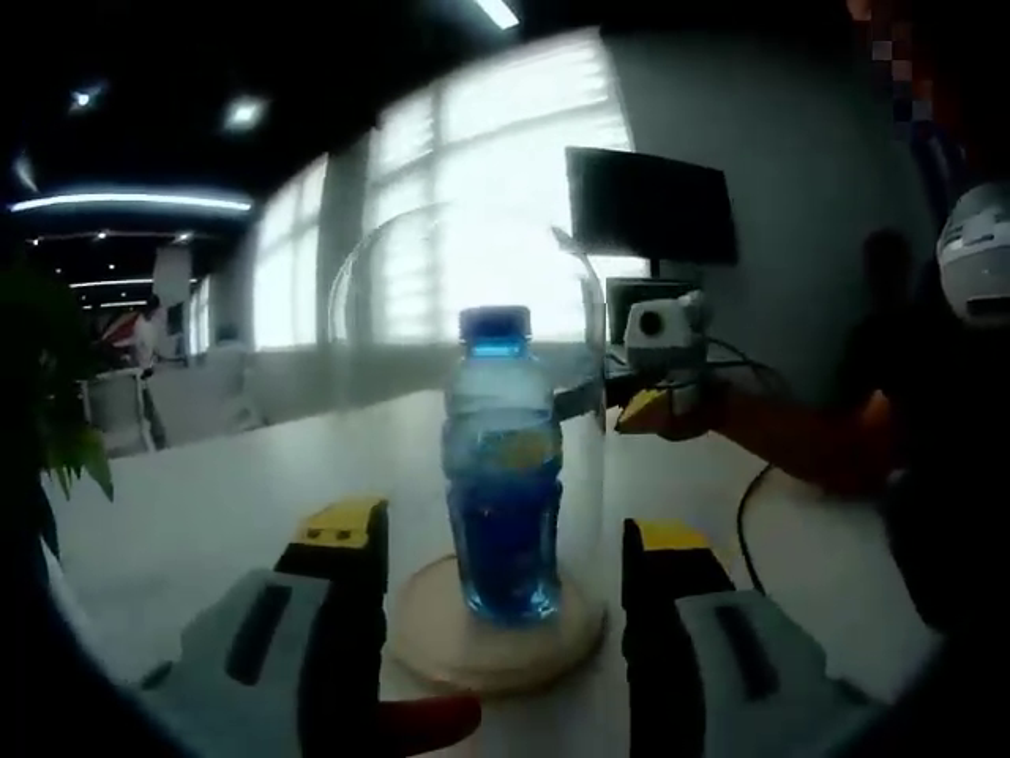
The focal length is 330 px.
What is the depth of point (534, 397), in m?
0.16
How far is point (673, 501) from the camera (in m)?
0.35
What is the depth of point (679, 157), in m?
1.09
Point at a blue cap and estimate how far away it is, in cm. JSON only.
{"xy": [493, 322], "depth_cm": 16.6}
